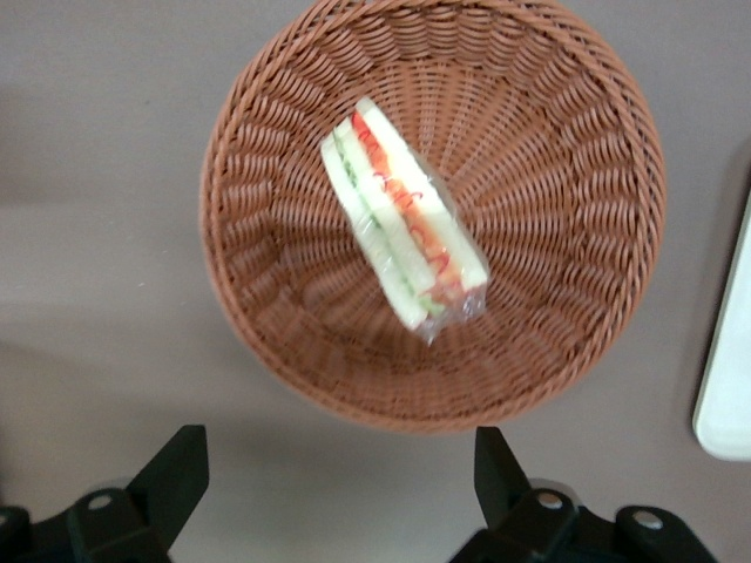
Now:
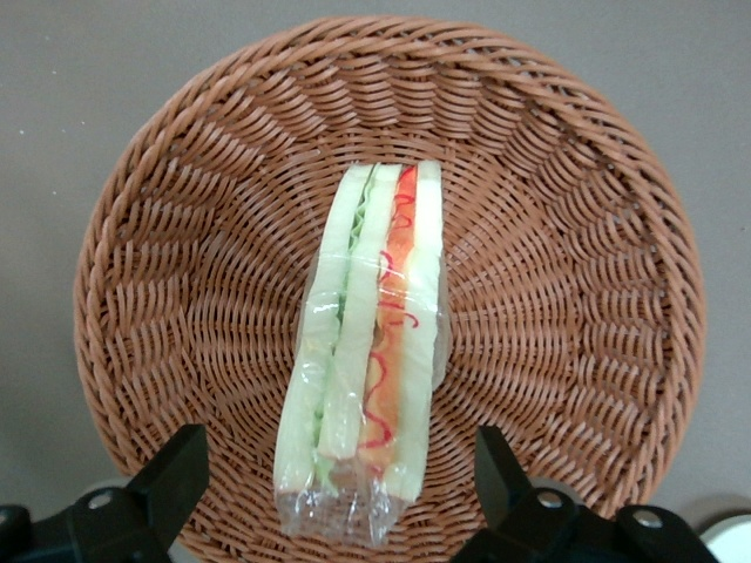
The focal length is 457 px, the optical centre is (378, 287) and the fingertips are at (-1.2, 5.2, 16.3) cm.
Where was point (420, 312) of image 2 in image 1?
[419, 187]
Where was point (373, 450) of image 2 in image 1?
[444, 272]
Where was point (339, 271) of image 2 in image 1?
[359, 204]
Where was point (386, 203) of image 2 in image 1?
[356, 145]
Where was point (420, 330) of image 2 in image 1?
[425, 196]
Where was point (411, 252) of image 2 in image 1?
[389, 160]
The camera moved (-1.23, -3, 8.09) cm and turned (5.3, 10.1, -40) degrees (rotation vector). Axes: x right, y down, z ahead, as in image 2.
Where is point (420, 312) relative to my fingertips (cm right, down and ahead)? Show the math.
Match in image 1: (419, 187)
Lens distortion: small
Without the rotation = (419, 187) rotated by (-5.3, -10.1, 40) degrees = (384, 250)
Parallax in y = 250 - 312 = -62 px
Pixels from centre = 250 - 287 = -37 px
Depth = (focal length * move down - pixels from centre * move ahead) / parallax = (457 * (-3) - (-37) * 8.09) / (-62) = (-1371 - (-299.33)) / (-62) = -1071.67 / (-62) = 17.3 cm
Right of the camera = (x - centre x) * depth / focal length = (420 - 378) * 17.3 / 457 = 1.6 cm
Down from the camera = (y - centre y) * depth / focal length = (312 - 287) * 17.3 / 457 = 0.9 cm
From the fingertips = (right, down, depth) - fingertips = (1.6, 0.9, 17.3) - (-1.2, 5.2, 16.3) = (2.8, -4.3, 1.0) cm
Would closing now pinch that exact spot? no
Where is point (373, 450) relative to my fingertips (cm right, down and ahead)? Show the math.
Match in image 1: (444, 272)
Lens distortion: small
Without the rotation = (444, 272) rotated by (-5.3, -10.1, 40) degrees = (349, 330)
Parallax in y = 330 - 450 = -120 px
Pixels from centre = 330 - 287 = 43 px
Depth = (focal length * move down - pixels from centre * move ahead) / parallax = (457 * (-3) - 43 * 8.09) / (-120) = (-1371 - 347.87) / (-120) = -1718.87 / (-120) = 14.3 cm
Right of the camera = (x - centre x) * depth / focal length = (373 - 378) * 14.3 / 457 = -0.2 cm
Down from the camera = (y - centre y) * depth / focal length = (450 - 287) * 14.3 / 457 = 5.1 cm
From the fingertips = (right, down, depth) - fingertips = (-0.2, 5.1, 14.3) - (-1.2, 5.2, 16.3) = (1.0, -0.1, -2.0) cm
Would closing now pinch that exact spot? yes
